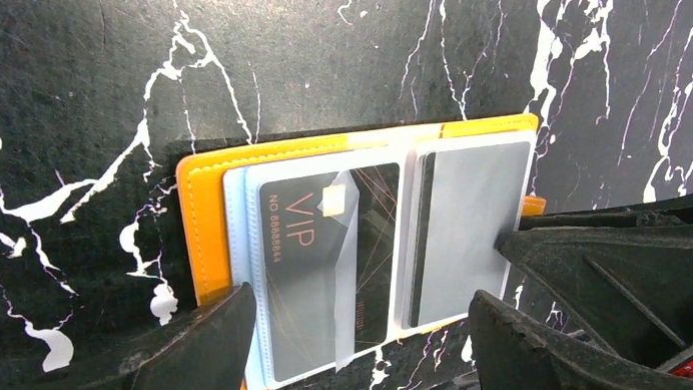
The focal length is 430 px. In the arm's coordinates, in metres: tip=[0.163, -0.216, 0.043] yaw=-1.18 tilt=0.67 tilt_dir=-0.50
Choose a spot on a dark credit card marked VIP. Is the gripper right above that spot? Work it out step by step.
Dark credit card marked VIP: pixel (308, 252)
Where the gripper would land: (331, 271)
Offset right in the image ≈ -0.009 m
Offset up in the image ≈ 0.010 m
Image right, in the arm's axes = (cos(yaw), sin(yaw)) = (cos(-1.18), sin(-1.18)) = (0.381, -0.925)
Image up, in the arm's axes = (-sin(yaw), cos(yaw)) = (0.925, 0.381)
Move = offset right × image right + offset up × image up = -0.009 × (0.381, -0.925) + 0.010 × (0.925, 0.381) = (0.006, 0.012) m
Target = tip + move = (0.163, -0.216) + (0.006, 0.012) = (0.169, -0.204) m
Length of the move = √(0.006² + 0.012²) = 0.013 m
Lined up (within 0.02 m)? 0.013 < 0.02, so yes
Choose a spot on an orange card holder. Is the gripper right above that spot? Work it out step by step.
Orange card holder: pixel (202, 231)
Where the gripper would land: (331, 271)
Offset right in the image ≈ -0.044 m
Offset up in the image ≈ 0.026 m
Image right, in the arm's axes = (cos(yaw), sin(yaw)) = (cos(-1.18), sin(-1.18)) = (0.381, -0.925)
Image up, in the arm's axes = (-sin(yaw), cos(yaw)) = (0.925, 0.381)
Move = offset right × image right + offset up × image up = -0.044 × (0.381, -0.925) + 0.026 × (0.925, 0.381) = (0.007, 0.051) m
Target = tip + move = (0.163, -0.216) + (0.007, 0.051) = (0.170, -0.165) m
Length of the move = √(0.007² + 0.051²) = 0.051 m
Lined up (within 0.02 m)? 0.051 ≥ 0.02, so no
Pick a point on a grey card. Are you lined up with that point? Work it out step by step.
Grey card: pixel (468, 225)
Where the gripper would land: (331, 271)
Offset right in the image ≈ 0.067 m
Offset up in the image ≈ 0.004 m
Image right, in the arm's axes = (cos(yaw), sin(yaw)) = (cos(-1.18), sin(-1.18)) = (0.381, -0.925)
Image up, in the arm's axes = (-sin(yaw), cos(yaw)) = (0.925, 0.381)
Move = offset right × image right + offset up × image up = 0.067 × (0.381, -0.925) + 0.004 × (0.925, 0.381) = (0.029, -0.060) m
Target = tip + move = (0.163, -0.216) + (0.029, -0.060) = (0.192, -0.276) m
Length of the move = √(0.029² + (-0.060)²) = 0.067 m
Lined up (within 0.02 m)? 0.067 ≥ 0.02, so no
